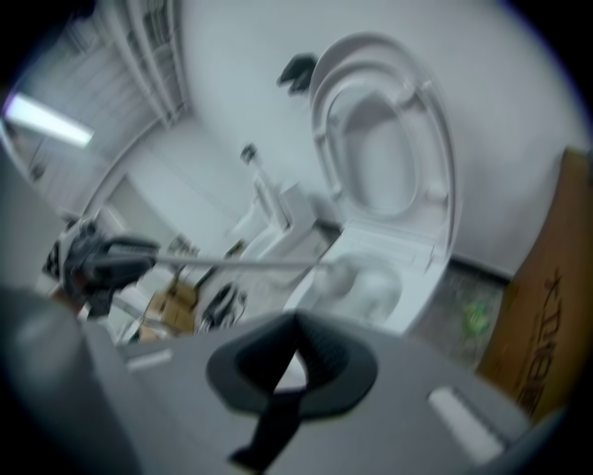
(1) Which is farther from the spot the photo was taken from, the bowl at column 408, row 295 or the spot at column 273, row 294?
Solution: The spot at column 273, row 294
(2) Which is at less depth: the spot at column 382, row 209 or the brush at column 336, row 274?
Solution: The brush at column 336, row 274
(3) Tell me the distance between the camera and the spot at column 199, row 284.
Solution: Around 237.8 cm
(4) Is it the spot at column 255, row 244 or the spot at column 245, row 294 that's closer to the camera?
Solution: The spot at column 255, row 244
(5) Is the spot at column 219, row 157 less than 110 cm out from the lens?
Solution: No
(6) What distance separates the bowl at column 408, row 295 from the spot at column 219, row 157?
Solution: Around 288.4 cm
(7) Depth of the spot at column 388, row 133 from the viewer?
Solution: Around 25.5 cm
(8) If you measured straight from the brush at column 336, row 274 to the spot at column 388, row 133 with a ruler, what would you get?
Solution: Around 36.9 cm
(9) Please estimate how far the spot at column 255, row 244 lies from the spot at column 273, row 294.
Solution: Around 47.1 cm
